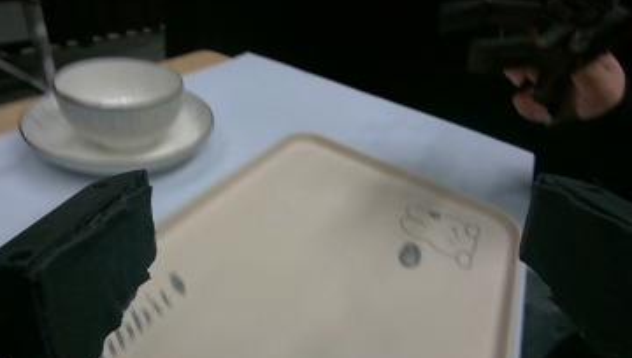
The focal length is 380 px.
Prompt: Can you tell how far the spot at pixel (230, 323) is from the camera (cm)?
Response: Depth: 25.0 cm.

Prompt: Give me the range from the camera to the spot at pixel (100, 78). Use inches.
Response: About 14.9 in from the camera.

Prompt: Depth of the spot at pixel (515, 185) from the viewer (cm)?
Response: I'd say 46.8 cm.

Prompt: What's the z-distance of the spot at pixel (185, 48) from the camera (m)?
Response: Approximately 1.538 m.

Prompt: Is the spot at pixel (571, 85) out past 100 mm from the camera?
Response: yes

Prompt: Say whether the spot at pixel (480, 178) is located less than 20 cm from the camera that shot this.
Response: no

